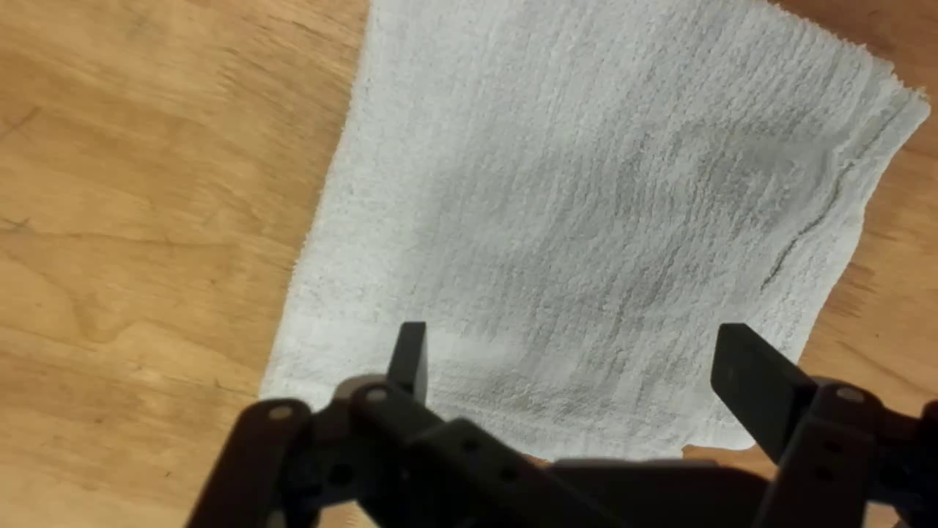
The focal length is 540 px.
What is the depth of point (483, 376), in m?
0.254
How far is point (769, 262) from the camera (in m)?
0.240
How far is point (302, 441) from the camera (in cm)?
10.1
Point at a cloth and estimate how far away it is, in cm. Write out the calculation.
Pixel: (557, 213)
Opposite edges: (334, 160), (843, 269)
Size in pixels = sqrt((843 - 334)**2 + (269 - 160)**2) = 521 px
Actual size ~ 22.7 cm
Distance = focal length * actual size / size in pixels = 540 * 22.7 / 521 = 23.5 cm
